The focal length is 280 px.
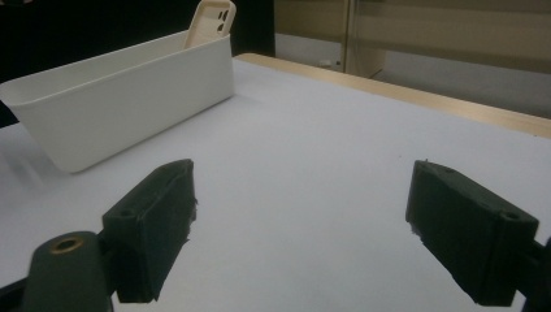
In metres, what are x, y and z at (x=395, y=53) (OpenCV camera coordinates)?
(0.959, -0.809, 2.235)

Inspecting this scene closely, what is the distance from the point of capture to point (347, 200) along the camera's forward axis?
26.0 centimetres

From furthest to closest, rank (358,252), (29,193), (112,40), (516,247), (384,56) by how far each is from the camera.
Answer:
(384,56) > (112,40) > (29,193) > (358,252) > (516,247)

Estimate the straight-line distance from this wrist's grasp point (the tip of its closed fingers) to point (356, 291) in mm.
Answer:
128

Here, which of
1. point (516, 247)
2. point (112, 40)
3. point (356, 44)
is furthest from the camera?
point (356, 44)

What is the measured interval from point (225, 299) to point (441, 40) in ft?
5.203

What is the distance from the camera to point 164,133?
0.376 meters

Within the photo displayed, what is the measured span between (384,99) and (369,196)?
20.0 centimetres

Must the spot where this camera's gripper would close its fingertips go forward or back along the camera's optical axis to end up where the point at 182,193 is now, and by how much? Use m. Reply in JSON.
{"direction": "back", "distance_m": 0.029}

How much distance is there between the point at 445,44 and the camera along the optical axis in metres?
1.364

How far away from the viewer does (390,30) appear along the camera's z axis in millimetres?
1499

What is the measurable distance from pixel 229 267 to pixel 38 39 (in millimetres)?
828

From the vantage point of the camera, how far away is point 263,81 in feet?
1.609

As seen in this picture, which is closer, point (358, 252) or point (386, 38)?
point (358, 252)

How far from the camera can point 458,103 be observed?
0.413 metres

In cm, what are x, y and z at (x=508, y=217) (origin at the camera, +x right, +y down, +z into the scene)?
(5.2, 1.4, 6.3)

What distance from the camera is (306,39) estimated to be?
207.2 centimetres

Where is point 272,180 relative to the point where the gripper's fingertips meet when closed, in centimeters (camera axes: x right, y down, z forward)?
(-1.2, 1.8, 17.7)

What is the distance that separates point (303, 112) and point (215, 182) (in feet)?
0.553

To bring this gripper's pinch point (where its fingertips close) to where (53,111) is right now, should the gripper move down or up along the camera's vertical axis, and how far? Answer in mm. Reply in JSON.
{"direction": "up", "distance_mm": 51}

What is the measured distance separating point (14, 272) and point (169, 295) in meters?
0.135

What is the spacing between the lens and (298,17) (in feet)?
5.895

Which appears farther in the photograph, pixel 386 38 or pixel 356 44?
pixel 356 44

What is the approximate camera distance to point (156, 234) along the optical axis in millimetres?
68

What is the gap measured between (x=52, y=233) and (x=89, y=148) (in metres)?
0.099

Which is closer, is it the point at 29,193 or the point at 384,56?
the point at 29,193

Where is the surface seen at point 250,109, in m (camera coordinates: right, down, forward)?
(-0.036, -0.067, 0.412)
